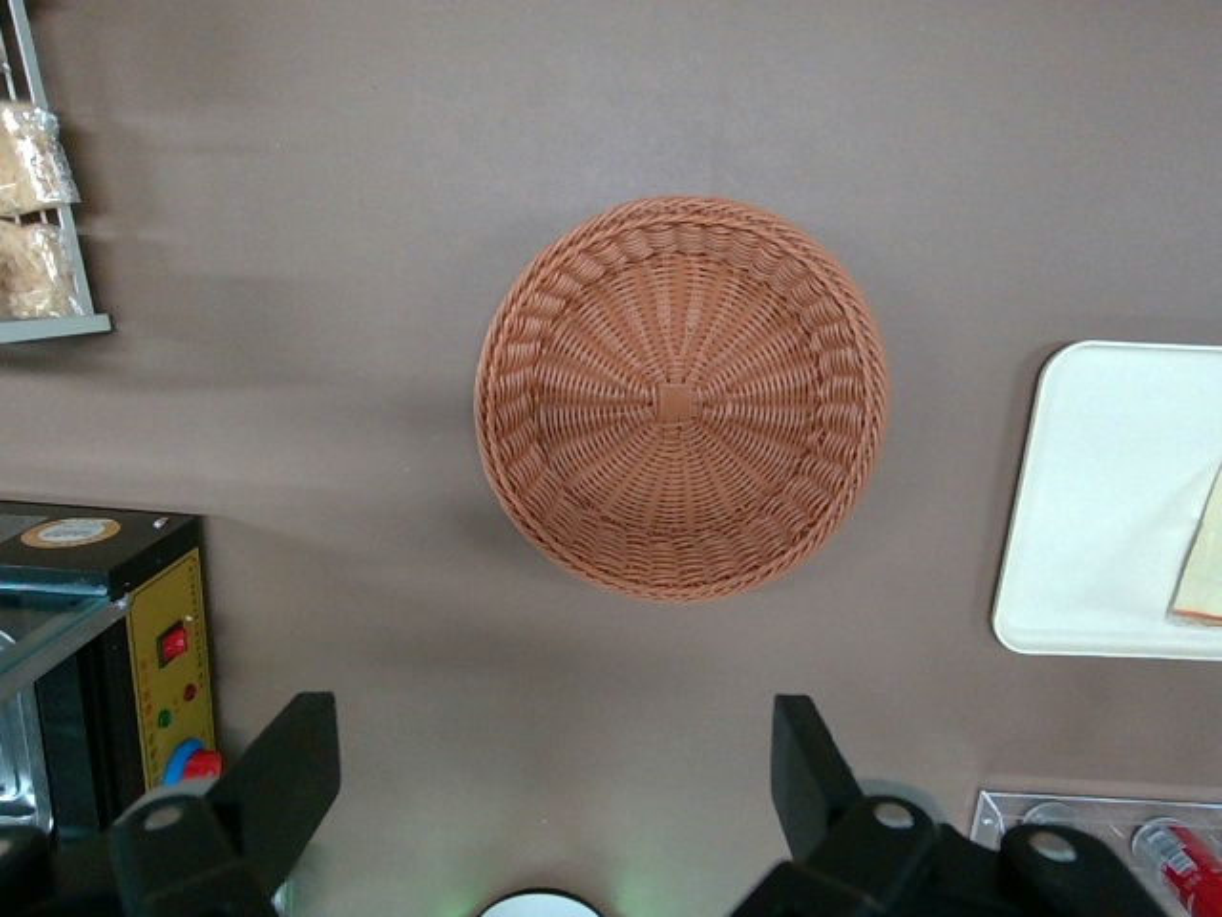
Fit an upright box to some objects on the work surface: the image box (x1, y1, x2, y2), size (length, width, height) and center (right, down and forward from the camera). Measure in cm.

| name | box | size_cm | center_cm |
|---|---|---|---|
| round wicker basket | [475, 197, 886, 600] | [28.3, 28.2, 6.0] | [4.9, -3.9, 55.3] |

